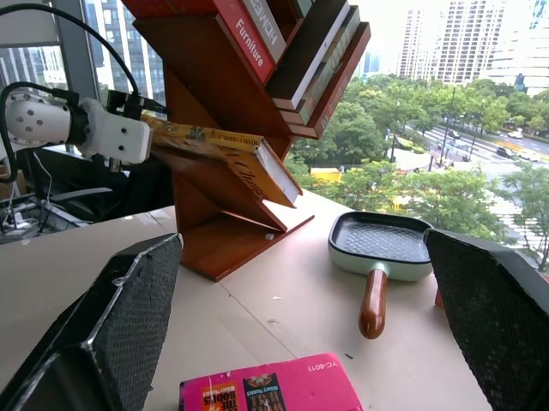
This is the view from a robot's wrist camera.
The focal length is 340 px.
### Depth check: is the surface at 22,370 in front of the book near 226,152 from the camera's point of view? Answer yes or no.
yes

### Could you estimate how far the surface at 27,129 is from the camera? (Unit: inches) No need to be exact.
The depth is 13 in.

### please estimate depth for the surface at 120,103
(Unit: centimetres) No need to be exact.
Roughly 39 cm from the viewpoint.

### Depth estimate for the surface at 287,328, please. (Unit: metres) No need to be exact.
I'd estimate 0.41 m.

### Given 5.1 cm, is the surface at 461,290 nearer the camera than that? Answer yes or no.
no

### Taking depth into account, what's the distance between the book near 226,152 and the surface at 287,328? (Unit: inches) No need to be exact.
My estimate is 9 in.

